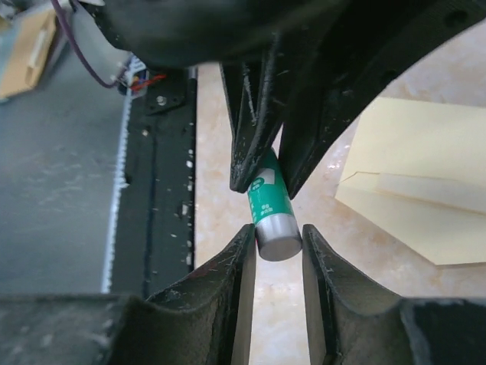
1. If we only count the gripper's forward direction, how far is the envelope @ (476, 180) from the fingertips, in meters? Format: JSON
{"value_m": 0.122}
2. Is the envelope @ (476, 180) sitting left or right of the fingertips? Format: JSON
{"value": "right"}
